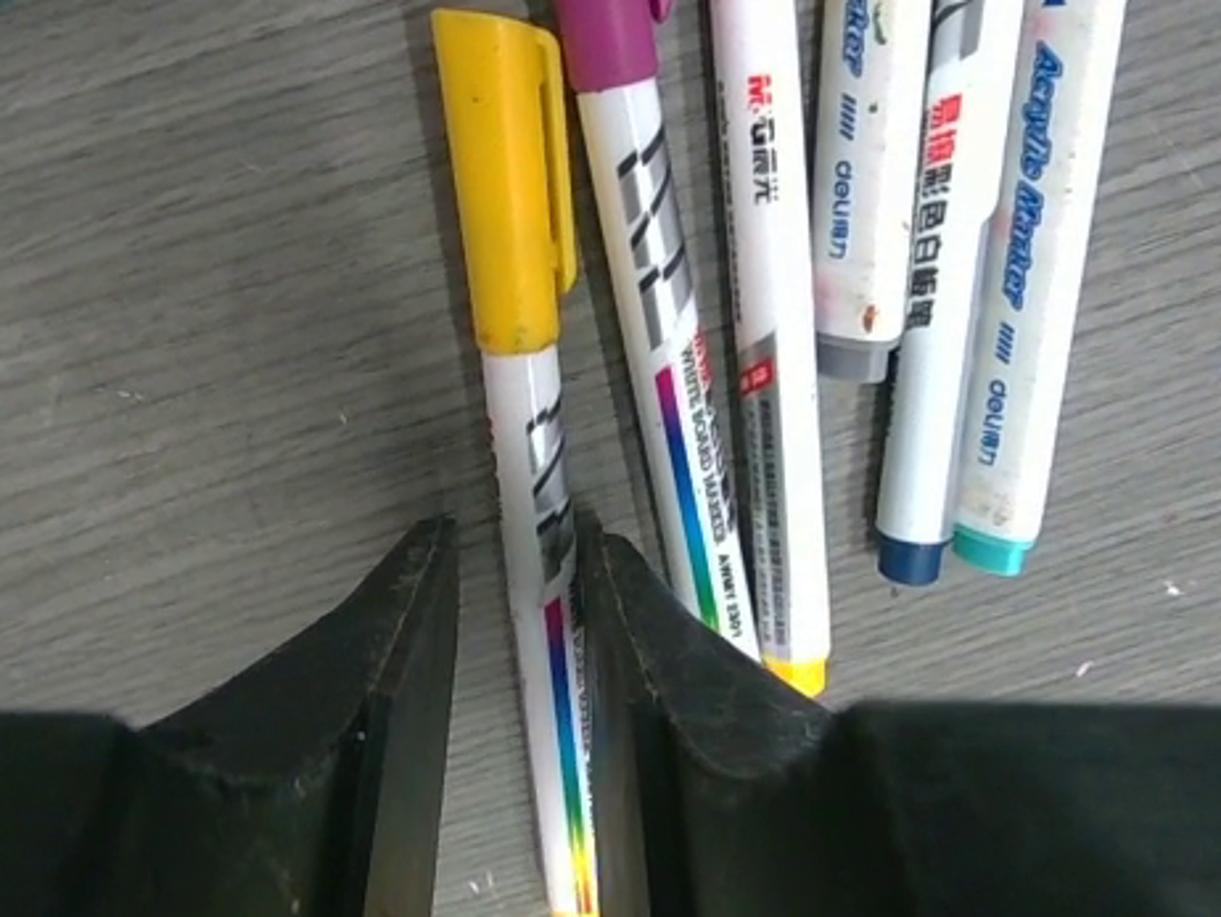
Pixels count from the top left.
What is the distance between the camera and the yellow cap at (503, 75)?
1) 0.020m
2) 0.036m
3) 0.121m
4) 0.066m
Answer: 3) 0.121m
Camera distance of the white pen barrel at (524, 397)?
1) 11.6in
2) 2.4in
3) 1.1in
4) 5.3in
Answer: 4) 5.3in
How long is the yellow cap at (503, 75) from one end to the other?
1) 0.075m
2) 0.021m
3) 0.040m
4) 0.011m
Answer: 3) 0.040m
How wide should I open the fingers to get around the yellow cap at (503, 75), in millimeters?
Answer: 14mm
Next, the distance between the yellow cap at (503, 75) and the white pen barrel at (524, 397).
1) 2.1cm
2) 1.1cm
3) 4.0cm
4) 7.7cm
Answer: 3) 4.0cm
